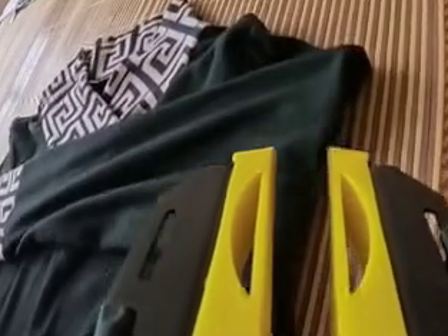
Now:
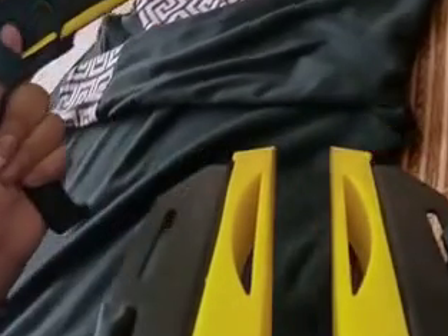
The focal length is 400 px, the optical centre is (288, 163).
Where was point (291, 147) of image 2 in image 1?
out of view
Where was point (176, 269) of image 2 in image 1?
on the gripper
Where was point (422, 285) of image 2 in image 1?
on the gripper
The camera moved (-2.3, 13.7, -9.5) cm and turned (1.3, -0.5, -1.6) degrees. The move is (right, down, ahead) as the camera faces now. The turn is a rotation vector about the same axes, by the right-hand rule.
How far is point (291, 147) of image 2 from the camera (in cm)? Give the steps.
Same point in image 1: out of view, so can't triangulate
Depth ~ 28.3 cm
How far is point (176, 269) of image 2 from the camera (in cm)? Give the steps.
Same point in image 1: it moves with the camera, so can't triangulate
Depth ~ 8.1 cm
